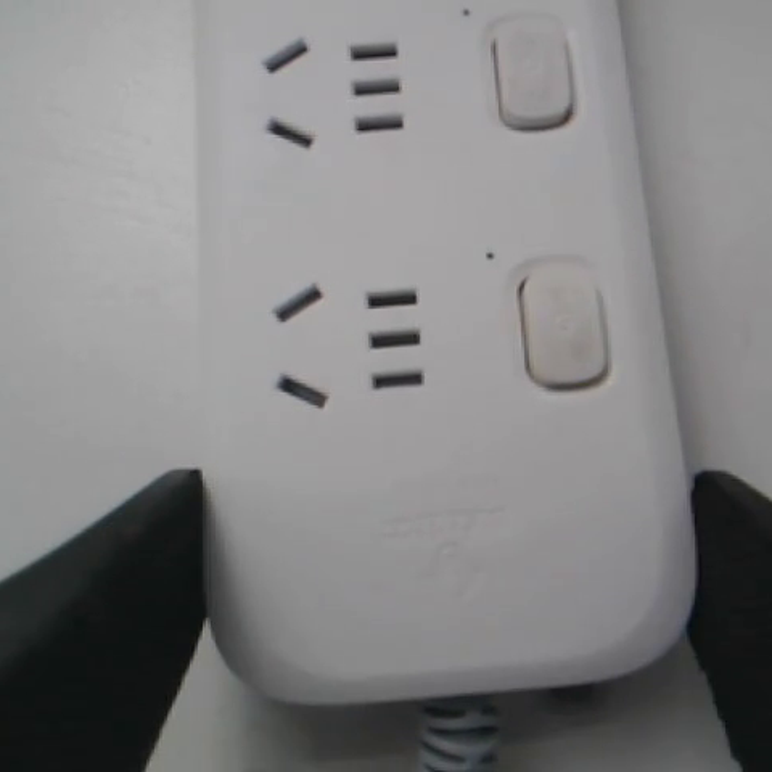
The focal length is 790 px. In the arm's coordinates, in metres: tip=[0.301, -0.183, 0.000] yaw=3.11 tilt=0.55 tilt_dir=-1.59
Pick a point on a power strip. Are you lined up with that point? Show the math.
Power strip: at (439, 402)
Spot straight below the gripper: (455, 561)
Error right in the picture ≈ -0.003 m
Error up in the picture ≈ 0.023 m
Picture right, in the arm's axes = (cos(yaw), sin(yaw)) = (cos(3.11), sin(3.11)) = (-1.000, 0.032)
Picture up, in the arm's axes = (-sin(yaw), cos(yaw)) = (-0.032, -1.000)
Move = error right * picture right + error up * picture up = -0.003 * (-1.000, 0.032) + 0.023 * (-0.032, -1.000) = (0.002, -0.023) m
Target = tip + move = (0.301, -0.183) + (0.002, -0.023) = (0.303, -0.206) m
Length of the move = sqrt(0.002^2 + (-0.023)^2) = 0.023 m
Lined up (within 0.02 m)? 0.023 >= 0.02, so no
